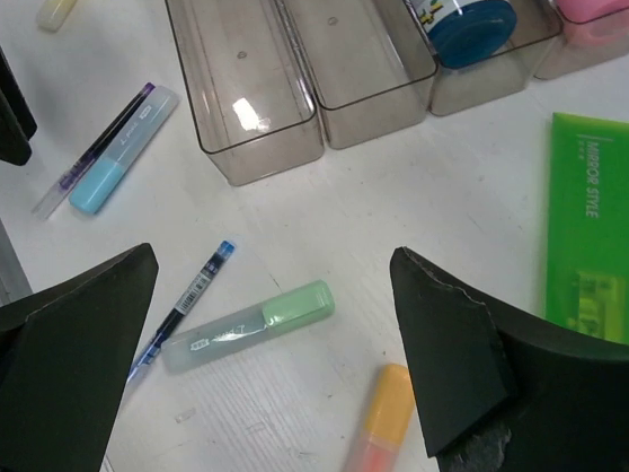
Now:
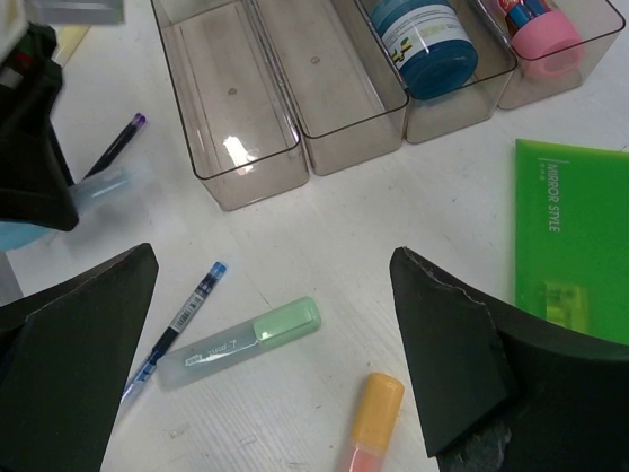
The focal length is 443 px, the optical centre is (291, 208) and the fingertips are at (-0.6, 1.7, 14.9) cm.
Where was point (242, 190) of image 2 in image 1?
[252, 164]
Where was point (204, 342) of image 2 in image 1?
[211, 326]
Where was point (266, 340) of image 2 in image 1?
[275, 325]
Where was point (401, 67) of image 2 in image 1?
[430, 30]
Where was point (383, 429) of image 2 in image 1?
[398, 423]
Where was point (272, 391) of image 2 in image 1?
[281, 378]
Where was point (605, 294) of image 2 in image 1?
out of view
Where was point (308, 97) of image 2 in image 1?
[324, 63]
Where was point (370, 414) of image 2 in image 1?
[384, 407]
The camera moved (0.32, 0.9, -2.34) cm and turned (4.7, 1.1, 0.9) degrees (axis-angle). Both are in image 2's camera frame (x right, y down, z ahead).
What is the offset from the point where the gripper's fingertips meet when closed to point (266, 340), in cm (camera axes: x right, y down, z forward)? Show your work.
In image 1: (275, 325)
Lens distortion: small
With the camera's turn undone = (275, 325) rotated by (-4.7, -1.1, -0.9) degrees = (268, 365)
Disparity in y = 365 - 340 = 25 px
Pixels from centre = 365 - 208 = 157 px
Depth = (focal length * move down - pixels from centre * move ahead) / disparity = (443 * 0.9 - 157 * (-2.34)) / 25 = (398.7 - (-367.38)) / 25 = 766.08 / 25 = 30.6 cm
Right of the camera = (x - centre x) * depth / focal length = (266 - 291) * 30.6 / 443 = -1.7 cm
Down from the camera = (y - centre y) * depth / focal length = (340 - 208) * 30.6 / 443 = 9.1 cm
Offset = (right, down, depth) - fingertips = (-1.7, 9.1, 30.6) - (-0.6, 1.7, 14.9) = (-1.1, 7.4, 15.7) cm
Between the fingers? no
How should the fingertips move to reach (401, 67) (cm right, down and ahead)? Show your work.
In image 1: (430, 30)
Lens distortion: small
With the camera's turn undone = (430, 30) rotated by (-4.7, -1.1, -0.9) degrees = (414, 70)
Disparity in x = 414 - 401 = 13 px
Pixels from centre = 414 - 291 = 123 px
Depth = (focal length * move right - pixels from centre * move ahead) / disparity = (443 * 0.32 - 123 * (-2.34)) / 13 = (141.76 - (-287.82)) / 13 = 429.58 / 13 = 33.0 cm
Right of the camera = (x - centre x) * depth / focal length = (401 - 291) * 33.0 / 443 = 8.2 cm
Down from the camera = (y - centre y) * depth / focal length = (67 - 208) * 33.0 / 443 = -10.5 cm
Offset = (right, down, depth) - fingertips = (8.2, -10.5, 33.0) - (-0.6, 1.7, 14.9) = (8.8, -12.2, 18.1) cm
Between the fingers? no
